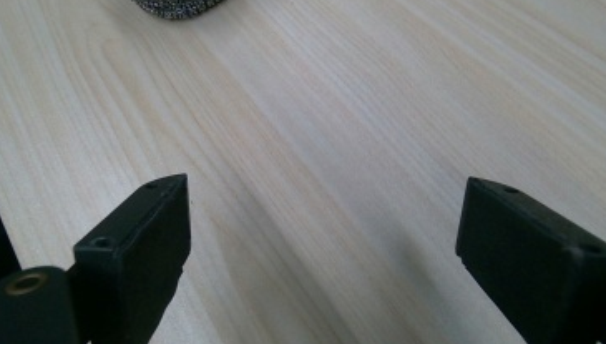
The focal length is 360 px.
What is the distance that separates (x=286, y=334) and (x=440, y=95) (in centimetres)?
10.5

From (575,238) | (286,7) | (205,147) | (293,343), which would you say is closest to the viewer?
(575,238)

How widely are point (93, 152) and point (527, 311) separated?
5.99 inches

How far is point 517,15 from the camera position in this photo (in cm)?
15.3

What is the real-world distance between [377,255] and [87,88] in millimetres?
140

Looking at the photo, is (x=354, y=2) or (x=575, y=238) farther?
(x=354, y=2)

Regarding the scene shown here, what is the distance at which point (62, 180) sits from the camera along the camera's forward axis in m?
0.140

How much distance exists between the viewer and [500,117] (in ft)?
0.454

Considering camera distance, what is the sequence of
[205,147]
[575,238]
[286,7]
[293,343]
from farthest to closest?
1. [286,7]
2. [205,147]
3. [293,343]
4. [575,238]

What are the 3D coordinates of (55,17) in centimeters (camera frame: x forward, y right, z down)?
(16.9, -12.1, -7.5)

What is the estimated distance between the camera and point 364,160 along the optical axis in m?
0.136

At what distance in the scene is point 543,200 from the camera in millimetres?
129

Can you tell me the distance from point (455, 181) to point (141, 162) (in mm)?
119

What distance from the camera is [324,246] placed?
12.7cm

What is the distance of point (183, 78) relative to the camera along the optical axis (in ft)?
0.503

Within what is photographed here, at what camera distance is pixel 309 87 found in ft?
0.487

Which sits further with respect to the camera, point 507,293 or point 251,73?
point 251,73

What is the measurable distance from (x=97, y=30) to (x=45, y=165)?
2.69 inches

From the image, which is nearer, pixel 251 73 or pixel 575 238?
pixel 575 238

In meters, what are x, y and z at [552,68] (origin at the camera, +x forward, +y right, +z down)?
(0.144, 0.097, -0.040)

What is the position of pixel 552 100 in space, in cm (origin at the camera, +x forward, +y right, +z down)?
(13.9, 9.4, -2.7)

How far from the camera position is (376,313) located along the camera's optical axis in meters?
0.119
